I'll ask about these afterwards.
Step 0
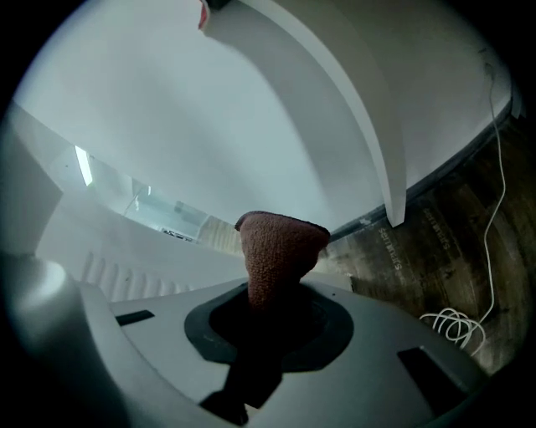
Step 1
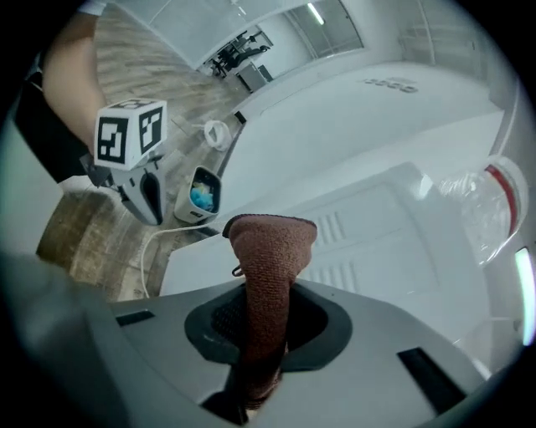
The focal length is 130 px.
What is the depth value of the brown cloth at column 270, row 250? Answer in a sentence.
The brown cloth at column 270, row 250 sits 0.077 m from the camera.

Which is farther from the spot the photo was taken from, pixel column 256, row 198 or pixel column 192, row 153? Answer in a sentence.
Measured from the camera, the farther of pixel column 256, row 198 and pixel column 192, row 153 is pixel column 192, row 153.

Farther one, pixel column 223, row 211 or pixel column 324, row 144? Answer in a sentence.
For pixel column 223, row 211 versus pixel column 324, row 144, the deeper object is pixel column 223, row 211.

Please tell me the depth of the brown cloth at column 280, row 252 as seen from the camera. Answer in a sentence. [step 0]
Looking through the camera, the brown cloth at column 280, row 252 is about 0.079 m away.

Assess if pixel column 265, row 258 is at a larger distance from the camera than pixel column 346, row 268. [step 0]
no

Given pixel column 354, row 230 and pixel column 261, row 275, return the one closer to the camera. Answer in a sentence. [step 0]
Comparing pixel column 354, row 230 with pixel column 261, row 275, the nearer to the camera is pixel column 261, row 275.

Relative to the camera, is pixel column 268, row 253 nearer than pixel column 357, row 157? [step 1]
yes

